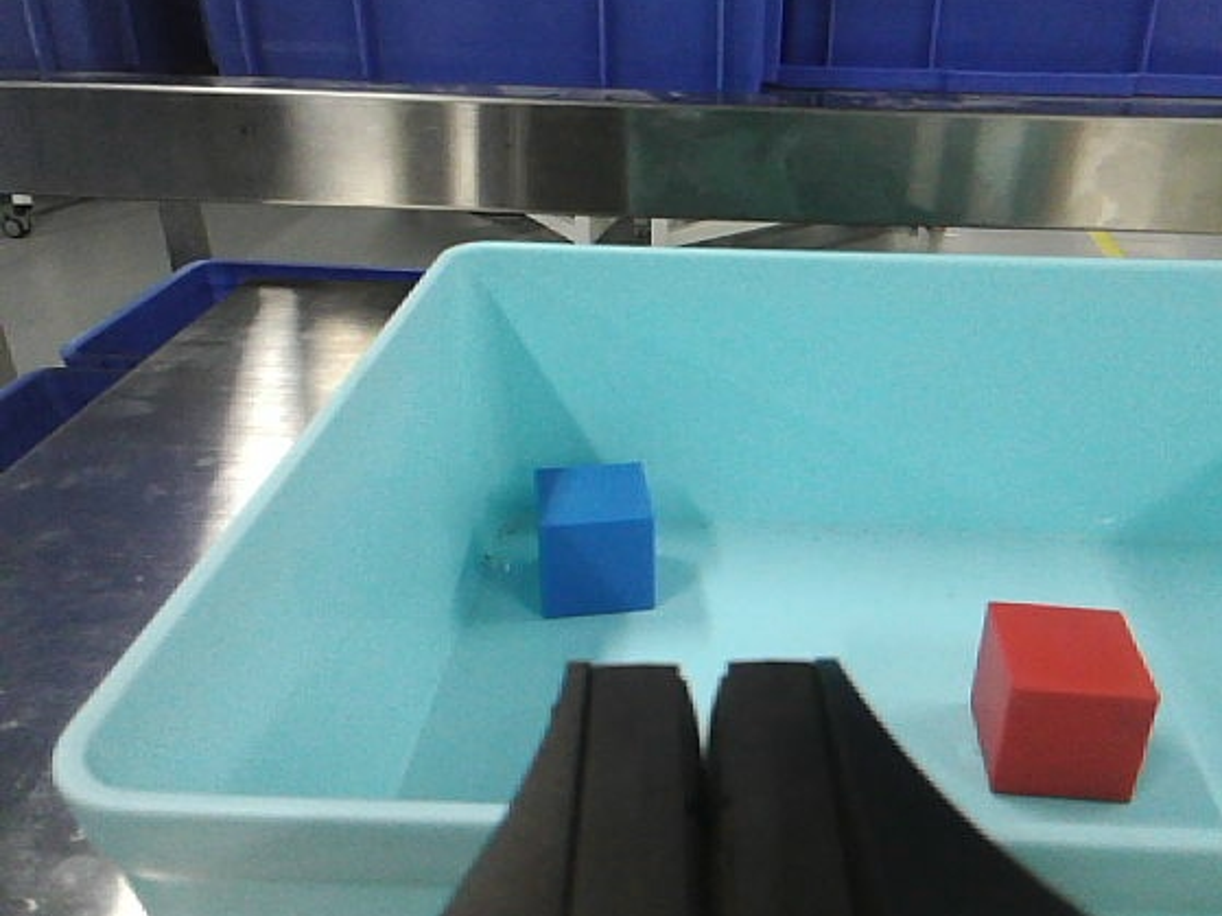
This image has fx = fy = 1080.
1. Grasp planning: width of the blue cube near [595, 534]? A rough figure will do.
Around 35 millimeters
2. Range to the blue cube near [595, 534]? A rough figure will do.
Around 323 millimeters
